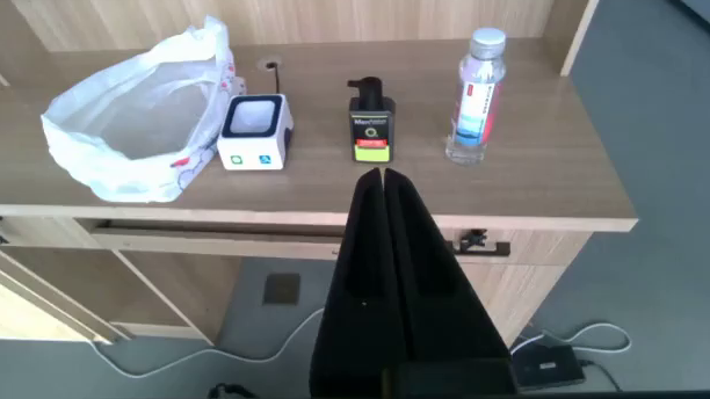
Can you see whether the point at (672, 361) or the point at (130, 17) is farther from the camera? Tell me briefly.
Probably the point at (672, 361).
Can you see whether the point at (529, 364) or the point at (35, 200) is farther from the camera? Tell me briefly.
Probably the point at (529, 364).
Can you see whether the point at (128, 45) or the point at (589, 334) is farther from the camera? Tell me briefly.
Probably the point at (589, 334).
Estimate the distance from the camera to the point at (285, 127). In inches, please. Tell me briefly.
22.3 inches from the camera.
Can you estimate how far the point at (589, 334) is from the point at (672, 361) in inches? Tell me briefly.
Around 8.4 inches, point to point.
